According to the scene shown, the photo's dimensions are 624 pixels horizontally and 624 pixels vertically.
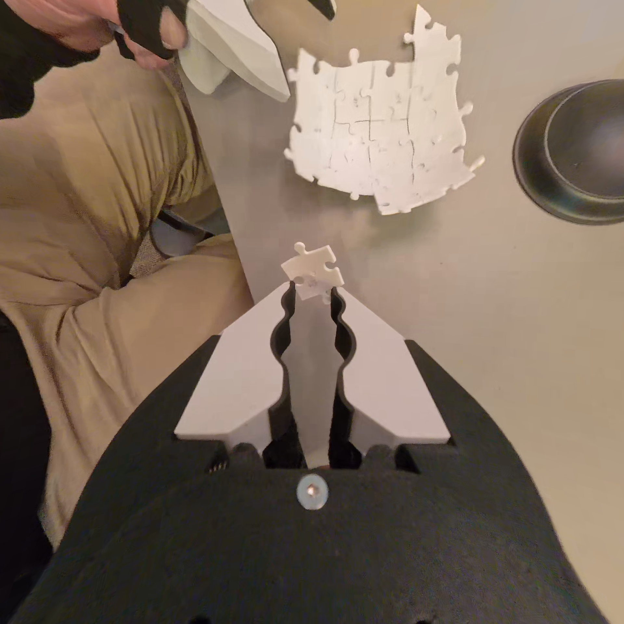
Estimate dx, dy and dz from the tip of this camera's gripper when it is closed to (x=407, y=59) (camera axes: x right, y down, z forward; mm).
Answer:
(67, -163, 32)

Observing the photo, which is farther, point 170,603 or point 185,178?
point 185,178

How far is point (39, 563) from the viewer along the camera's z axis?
7.71 inches

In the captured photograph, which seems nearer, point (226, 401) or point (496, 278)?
point (226, 401)

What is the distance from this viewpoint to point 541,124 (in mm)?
161

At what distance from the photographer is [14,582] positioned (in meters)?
0.180

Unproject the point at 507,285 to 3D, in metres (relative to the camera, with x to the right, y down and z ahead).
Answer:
(0.123, -0.017, 0.164)

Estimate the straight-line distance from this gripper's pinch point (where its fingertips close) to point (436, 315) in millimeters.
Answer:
83

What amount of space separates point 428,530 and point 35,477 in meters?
0.284

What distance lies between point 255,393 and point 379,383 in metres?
0.036

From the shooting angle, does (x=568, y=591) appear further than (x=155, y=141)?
No

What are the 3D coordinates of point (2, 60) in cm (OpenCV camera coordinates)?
(-20.3, -16.4, 17.1)

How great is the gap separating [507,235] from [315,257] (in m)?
0.128

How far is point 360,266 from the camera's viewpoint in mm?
177

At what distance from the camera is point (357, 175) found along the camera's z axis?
0.173 metres

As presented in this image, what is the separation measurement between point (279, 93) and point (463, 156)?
0.114 m

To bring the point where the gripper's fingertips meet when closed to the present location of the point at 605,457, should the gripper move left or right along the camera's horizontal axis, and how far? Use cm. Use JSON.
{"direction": "right", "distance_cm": 16.7}

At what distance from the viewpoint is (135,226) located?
13.13 inches

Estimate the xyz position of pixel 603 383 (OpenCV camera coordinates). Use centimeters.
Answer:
(17.0, 4.1, 15.2)

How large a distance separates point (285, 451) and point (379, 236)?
0.158 metres

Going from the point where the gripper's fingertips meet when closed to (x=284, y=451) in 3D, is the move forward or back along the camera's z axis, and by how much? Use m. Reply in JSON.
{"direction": "forward", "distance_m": 0.022}

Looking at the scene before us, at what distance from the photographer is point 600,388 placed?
152 millimetres

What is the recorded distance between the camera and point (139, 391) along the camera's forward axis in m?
0.222

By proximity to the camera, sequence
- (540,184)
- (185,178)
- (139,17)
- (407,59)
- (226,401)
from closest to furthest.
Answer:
(226,401), (139,17), (540,184), (407,59), (185,178)

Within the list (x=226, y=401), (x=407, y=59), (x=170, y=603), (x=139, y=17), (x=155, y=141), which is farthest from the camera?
(x=155, y=141)

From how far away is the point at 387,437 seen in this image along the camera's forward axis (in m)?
0.064

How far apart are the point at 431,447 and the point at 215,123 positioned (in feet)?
0.807
